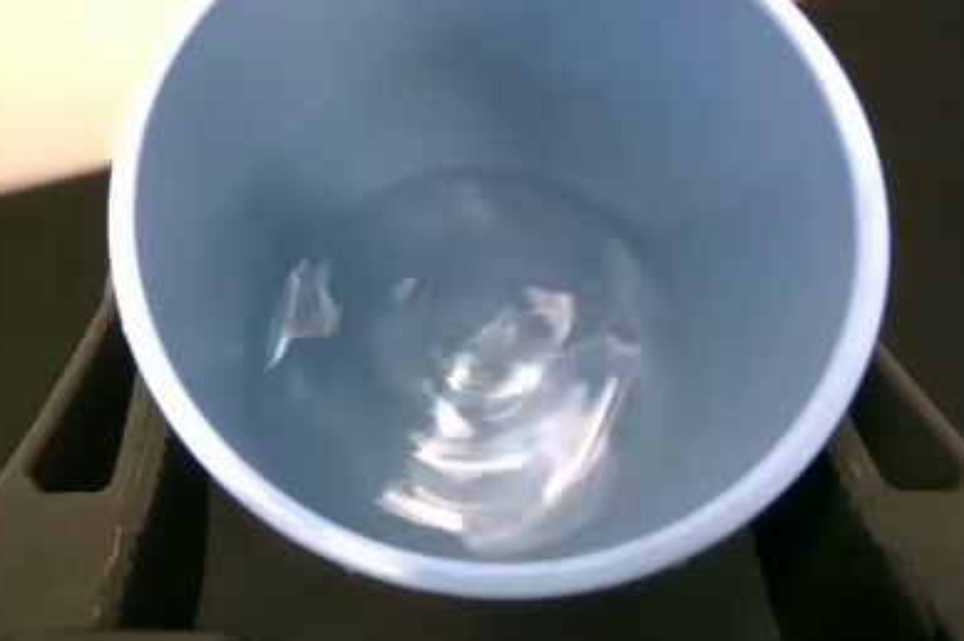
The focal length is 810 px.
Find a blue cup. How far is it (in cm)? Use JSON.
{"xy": [478, 26], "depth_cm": 10.7}
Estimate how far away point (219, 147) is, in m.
0.097
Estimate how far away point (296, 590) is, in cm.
29.6
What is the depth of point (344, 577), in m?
0.296
